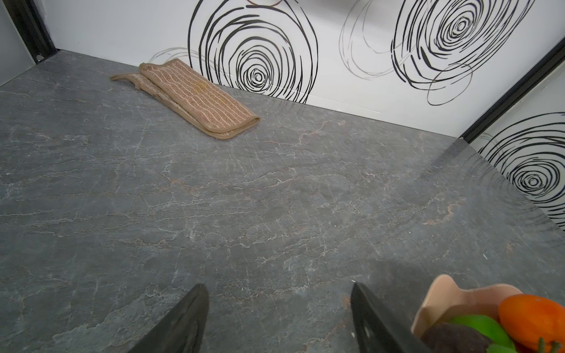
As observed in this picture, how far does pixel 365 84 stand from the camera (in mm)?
555

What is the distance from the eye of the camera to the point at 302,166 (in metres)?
0.356

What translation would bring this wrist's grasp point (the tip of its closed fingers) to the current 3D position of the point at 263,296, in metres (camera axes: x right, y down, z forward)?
(-0.018, 0.065, 0.114)

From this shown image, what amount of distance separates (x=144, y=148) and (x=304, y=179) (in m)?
0.249

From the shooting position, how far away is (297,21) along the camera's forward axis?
44.7 centimetres

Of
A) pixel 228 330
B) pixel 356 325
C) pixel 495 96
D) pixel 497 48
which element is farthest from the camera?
pixel 495 96

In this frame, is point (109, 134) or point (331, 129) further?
point (331, 129)

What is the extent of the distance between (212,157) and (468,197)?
0.557m

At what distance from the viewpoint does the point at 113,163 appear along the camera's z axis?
10.19 inches

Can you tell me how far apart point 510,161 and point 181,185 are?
91.9 cm

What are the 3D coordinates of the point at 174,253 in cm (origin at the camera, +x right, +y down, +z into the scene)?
(-11.4, 7.4, 21.1)

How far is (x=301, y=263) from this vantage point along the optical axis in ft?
0.794

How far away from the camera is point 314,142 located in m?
0.417

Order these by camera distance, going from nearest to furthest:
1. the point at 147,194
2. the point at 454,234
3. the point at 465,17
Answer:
the point at 147,194, the point at 454,234, the point at 465,17

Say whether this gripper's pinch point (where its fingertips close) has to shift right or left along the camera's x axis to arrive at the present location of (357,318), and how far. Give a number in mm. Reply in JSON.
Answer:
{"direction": "right", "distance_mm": 35}

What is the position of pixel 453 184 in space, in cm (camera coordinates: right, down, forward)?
(41.0, 1.1, 46.8)

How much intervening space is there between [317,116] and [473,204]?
39.6cm

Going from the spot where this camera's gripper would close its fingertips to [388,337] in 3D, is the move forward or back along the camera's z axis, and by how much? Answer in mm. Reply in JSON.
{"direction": "back", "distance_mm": 31}

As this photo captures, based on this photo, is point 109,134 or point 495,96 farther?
point 495,96

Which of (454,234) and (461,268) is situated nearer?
(461,268)

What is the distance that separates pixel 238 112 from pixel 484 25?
63.4 centimetres

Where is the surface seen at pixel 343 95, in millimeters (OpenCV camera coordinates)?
(182, -227, 570)

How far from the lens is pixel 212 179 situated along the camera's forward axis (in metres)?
0.285

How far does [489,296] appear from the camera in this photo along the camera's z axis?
21.6 centimetres

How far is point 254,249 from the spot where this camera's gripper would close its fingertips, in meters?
0.149

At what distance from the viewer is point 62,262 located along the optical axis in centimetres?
18.1

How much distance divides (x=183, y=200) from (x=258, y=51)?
39.1 cm
